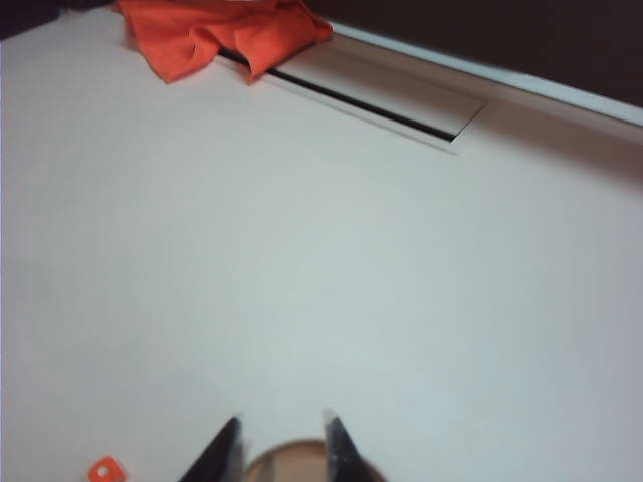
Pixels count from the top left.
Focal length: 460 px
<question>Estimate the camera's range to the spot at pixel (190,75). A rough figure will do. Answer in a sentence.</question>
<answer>The depth is 19 inches.</answer>
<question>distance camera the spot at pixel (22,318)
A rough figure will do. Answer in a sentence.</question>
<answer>It's about 11 inches away.</answer>
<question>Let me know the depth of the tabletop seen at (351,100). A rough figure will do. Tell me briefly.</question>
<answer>18 inches from the camera.</answer>
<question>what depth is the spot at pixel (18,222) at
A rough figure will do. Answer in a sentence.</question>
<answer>It's 13 inches away.</answer>
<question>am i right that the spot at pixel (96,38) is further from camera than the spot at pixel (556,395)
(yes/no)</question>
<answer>yes</answer>
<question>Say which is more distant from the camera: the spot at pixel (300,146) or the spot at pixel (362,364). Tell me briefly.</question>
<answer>The spot at pixel (300,146).</answer>
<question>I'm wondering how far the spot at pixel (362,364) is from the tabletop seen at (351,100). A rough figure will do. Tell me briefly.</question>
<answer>~12 inches</answer>
